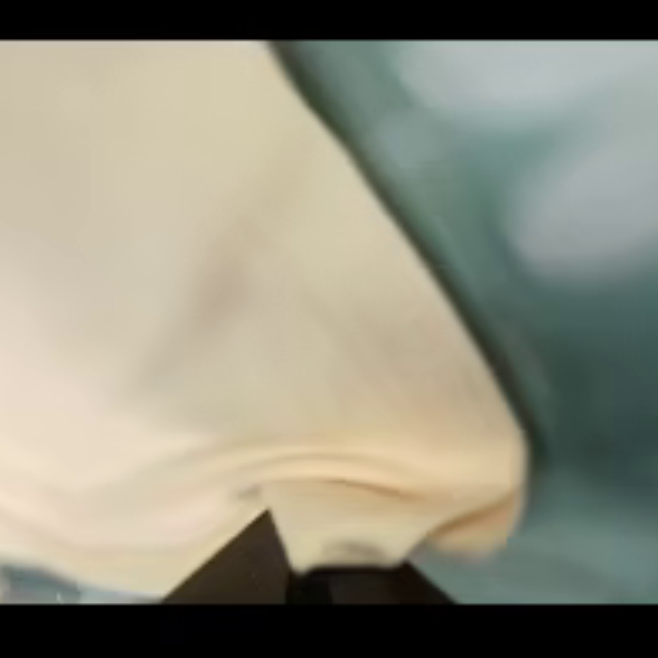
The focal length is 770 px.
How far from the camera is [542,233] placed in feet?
0.34

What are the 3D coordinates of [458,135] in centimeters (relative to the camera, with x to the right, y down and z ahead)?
(1.6, -2.4, 10.0)

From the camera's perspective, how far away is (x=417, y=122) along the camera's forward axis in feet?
0.33

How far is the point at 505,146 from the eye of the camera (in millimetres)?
98

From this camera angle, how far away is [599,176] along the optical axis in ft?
0.31

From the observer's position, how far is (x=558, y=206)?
0.10 m

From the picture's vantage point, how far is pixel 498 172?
10.1cm

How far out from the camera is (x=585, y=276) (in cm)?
10.6

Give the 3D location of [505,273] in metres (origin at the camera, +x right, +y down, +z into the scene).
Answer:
(0.025, -0.008, 0.112)

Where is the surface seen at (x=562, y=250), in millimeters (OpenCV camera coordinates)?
(31, -10, 105)

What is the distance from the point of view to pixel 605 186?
0.10 m

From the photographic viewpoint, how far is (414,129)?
0.334 ft
